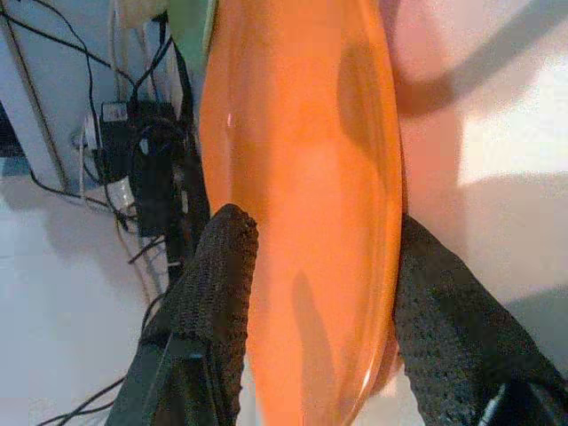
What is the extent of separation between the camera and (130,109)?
51.2cm

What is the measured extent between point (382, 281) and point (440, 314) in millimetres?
15

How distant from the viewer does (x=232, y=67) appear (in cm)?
21.5

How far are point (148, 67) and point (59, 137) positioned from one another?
0.21 metres

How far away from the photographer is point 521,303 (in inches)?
2.78

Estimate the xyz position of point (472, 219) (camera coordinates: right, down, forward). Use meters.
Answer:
(0.040, 0.000, 0.077)

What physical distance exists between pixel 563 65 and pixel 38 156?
702 millimetres

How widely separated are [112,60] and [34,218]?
30.5cm

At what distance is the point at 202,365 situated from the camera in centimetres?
6.0

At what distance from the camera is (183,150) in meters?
0.42

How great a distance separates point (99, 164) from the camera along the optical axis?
1.729 ft

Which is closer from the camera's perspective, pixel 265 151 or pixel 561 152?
pixel 561 152

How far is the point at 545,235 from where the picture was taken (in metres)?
0.07

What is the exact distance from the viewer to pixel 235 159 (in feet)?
0.78

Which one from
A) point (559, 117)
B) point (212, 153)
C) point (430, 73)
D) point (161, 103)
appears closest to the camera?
point (559, 117)

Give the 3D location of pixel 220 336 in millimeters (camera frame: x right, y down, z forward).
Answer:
(-12, 21, 64)

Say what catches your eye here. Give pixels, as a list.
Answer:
- plate [303,177]

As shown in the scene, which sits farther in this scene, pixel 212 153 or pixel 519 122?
pixel 212 153
